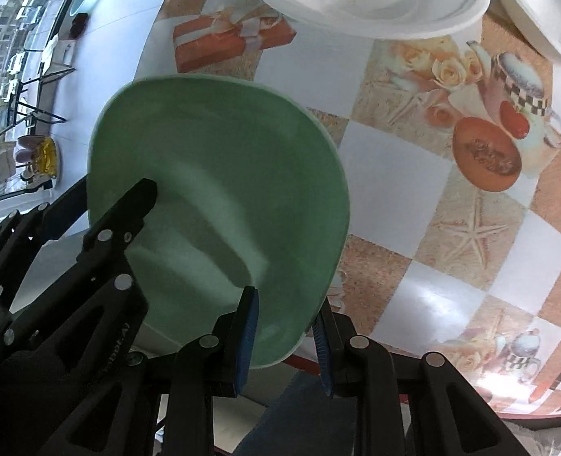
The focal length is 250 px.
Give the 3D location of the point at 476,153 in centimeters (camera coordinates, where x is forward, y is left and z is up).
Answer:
(10.9, -11.5, 4.4)

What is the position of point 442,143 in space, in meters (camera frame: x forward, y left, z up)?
(0.113, -0.091, 0.047)

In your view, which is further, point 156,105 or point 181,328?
point 181,328

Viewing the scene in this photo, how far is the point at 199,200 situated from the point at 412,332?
162mm

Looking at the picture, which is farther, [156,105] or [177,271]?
[177,271]

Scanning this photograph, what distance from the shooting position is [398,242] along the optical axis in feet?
0.43

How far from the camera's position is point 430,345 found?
5.58 inches

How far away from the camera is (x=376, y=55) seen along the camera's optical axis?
109 millimetres

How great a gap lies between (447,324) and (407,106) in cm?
14.4

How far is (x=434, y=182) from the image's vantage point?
120 mm

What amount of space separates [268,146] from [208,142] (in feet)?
0.11

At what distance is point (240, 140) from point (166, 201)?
61mm

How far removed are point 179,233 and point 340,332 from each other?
11.3 centimetres

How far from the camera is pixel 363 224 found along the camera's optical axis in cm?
13.6

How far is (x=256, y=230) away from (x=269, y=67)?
9.7 centimetres

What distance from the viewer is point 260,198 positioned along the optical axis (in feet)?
0.44

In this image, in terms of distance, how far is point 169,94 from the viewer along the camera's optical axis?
0.10m

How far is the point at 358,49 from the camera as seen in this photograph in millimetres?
111

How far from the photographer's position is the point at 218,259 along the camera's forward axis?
15.3cm

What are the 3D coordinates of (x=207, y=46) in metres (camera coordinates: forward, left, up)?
(0.129, 0.049, 0.120)
